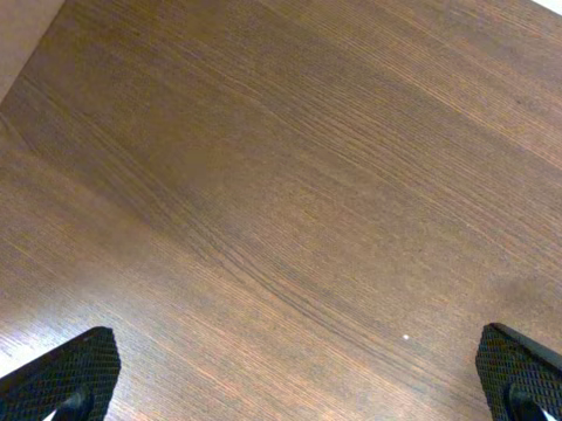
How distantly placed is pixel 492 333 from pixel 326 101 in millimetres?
359

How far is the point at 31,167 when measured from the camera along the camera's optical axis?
1.455 ft

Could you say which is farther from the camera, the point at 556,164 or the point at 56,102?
the point at 56,102

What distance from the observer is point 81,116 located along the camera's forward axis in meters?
0.443

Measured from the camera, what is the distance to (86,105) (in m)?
0.443

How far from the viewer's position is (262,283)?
1.328ft

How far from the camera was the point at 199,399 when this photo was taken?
15.81 inches

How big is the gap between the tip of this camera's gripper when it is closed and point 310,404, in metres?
0.339

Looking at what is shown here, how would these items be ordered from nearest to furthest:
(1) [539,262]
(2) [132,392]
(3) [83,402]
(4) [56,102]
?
(3) [83,402], (1) [539,262], (2) [132,392], (4) [56,102]

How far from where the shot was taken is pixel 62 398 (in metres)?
0.077

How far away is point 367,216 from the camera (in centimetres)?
39.9

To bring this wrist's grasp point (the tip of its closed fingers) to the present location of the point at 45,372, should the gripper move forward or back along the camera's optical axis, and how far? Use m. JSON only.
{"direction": "back", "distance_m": 0.023}

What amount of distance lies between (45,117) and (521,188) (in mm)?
533

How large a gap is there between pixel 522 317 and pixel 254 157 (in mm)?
326

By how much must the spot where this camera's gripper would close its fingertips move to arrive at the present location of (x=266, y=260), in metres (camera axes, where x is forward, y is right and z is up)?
(0.312, -0.019, -0.019)

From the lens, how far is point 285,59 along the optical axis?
42.3cm

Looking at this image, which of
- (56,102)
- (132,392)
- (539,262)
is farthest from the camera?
(56,102)

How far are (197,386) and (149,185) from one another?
0.728 ft

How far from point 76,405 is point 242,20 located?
433 mm

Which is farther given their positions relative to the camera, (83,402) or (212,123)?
(212,123)

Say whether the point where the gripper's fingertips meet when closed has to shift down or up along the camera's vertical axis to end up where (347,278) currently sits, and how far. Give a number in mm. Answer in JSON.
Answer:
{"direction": "down", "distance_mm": 38}

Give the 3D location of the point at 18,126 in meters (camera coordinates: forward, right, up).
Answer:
(0.450, -0.301, 0.096)

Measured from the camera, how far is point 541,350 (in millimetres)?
73

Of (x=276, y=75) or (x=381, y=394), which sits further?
(x=276, y=75)

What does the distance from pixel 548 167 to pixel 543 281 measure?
119 millimetres

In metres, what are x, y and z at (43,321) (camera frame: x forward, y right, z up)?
(0.426, -0.259, -0.121)

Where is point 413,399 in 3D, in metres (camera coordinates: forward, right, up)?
(0.379, 0.136, -0.193)
